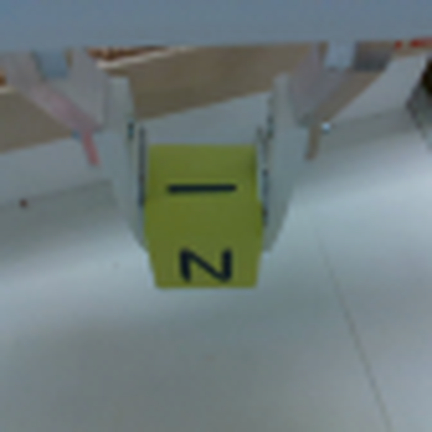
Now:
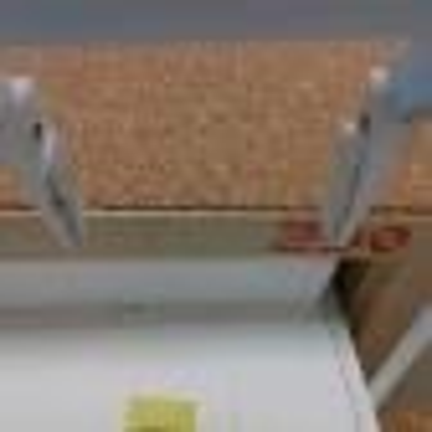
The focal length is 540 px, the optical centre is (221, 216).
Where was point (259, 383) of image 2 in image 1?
[354, 220]
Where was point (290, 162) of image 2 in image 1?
out of view
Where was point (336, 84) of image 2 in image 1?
out of view
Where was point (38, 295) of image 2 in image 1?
[66, 172]
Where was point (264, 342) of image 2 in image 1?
[351, 169]
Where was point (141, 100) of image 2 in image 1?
out of view
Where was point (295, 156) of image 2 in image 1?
out of view
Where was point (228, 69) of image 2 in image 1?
out of view
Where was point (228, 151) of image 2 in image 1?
out of view
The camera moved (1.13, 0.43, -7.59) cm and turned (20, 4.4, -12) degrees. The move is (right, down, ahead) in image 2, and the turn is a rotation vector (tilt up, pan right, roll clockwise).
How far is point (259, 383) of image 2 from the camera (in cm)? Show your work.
Same point in image 1: (354, 220)
Lens distortion: small
With the camera's turn undone = (354, 220) rotated by (-20, -4.4, 12) degrees = (294, 440)
Shift in y = 440 - 383 = 57 px
Pixels from centre = 440 - 216 = 224 px
Depth = (focal length · move down - pixels from centre · move ahead) / shift = (540 · 0.43 - 224 · (-7.59)) / 57 = (232.2 - (-1700.16)) / 57 = 1932.36 / 57 = 33.9 cm
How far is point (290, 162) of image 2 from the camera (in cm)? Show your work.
Same point in image 1: out of view, so can't triangulate
Depth by eye ≈ 30.9 cm
